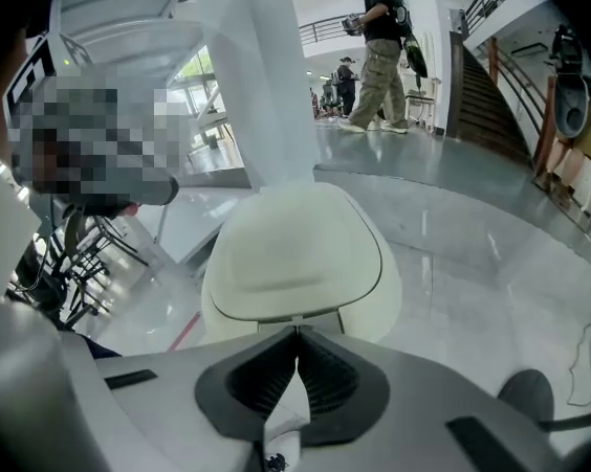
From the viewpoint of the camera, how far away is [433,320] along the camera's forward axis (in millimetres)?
385

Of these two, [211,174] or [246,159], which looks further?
[211,174]

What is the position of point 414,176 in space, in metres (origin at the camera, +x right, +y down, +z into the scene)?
(0.445, -0.231, 0.489)

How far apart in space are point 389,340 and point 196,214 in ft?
3.541

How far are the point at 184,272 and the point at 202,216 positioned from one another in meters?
0.362

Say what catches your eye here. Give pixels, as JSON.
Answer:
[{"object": "cream rounded plastic lid", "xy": [293, 259]}]

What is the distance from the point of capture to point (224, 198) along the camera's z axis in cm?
91.2

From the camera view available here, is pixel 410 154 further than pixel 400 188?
Yes

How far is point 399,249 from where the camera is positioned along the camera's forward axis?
625mm

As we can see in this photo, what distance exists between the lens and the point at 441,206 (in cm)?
43.3

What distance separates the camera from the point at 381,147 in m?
0.829

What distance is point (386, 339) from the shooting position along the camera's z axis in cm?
39.5

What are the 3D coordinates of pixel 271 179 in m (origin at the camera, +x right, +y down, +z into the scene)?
(-0.091, -0.219, 0.588)

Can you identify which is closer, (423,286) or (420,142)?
(423,286)

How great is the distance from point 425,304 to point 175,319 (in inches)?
40.06

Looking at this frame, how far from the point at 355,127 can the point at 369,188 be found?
4.085 feet

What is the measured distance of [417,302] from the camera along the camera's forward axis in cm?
44.7

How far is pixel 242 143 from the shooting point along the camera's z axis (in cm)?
53.9
